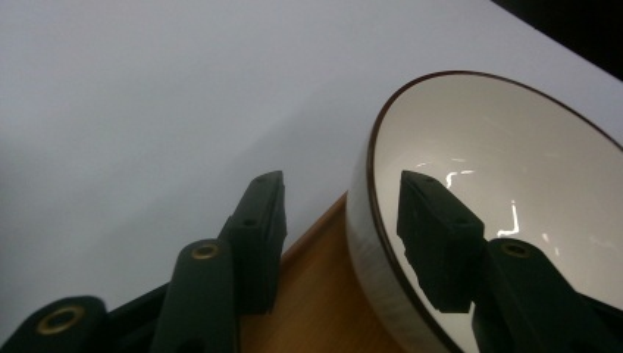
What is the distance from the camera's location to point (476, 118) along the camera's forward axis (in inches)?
4.97

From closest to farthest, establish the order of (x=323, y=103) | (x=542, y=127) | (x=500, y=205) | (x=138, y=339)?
(x=138, y=339) < (x=542, y=127) < (x=500, y=205) < (x=323, y=103)

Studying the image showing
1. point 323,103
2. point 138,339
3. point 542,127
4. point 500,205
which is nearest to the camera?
point 138,339

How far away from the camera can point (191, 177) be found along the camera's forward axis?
0.487ft

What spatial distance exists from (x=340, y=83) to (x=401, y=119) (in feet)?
0.33

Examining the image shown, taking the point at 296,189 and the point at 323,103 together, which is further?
the point at 323,103

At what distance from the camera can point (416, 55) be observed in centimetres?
23.9

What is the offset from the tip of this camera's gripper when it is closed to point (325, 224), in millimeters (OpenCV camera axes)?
(-3, 14, 29)

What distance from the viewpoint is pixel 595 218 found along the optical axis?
107 millimetres

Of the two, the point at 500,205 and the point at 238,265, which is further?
the point at 500,205

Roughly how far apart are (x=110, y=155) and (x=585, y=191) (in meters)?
0.19

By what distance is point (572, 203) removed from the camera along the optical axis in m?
0.12

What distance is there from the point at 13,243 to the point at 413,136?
157 mm

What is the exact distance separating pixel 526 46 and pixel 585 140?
235mm

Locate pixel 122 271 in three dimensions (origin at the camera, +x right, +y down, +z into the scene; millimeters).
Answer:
(-73, 37, 123)

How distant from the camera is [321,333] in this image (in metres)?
0.12

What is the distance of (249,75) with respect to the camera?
0.19 m

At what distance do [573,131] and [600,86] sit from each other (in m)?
0.26

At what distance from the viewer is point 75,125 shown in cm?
14.6

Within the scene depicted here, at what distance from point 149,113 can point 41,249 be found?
0.07 meters

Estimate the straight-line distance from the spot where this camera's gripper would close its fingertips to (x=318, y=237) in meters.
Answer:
0.04

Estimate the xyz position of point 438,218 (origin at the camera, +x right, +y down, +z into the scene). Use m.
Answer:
(0.029, 0.009, 0.072)

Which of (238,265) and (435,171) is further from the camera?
(435,171)

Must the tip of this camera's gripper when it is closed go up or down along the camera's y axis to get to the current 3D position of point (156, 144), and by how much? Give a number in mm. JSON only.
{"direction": "up", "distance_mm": 23}

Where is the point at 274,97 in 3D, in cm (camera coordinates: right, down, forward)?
(-2.2, -4.5, 18.4)

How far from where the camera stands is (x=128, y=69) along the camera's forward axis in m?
0.17

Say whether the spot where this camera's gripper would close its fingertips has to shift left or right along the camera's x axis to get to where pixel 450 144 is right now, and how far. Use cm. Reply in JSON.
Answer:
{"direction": "right", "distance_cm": 5.0}
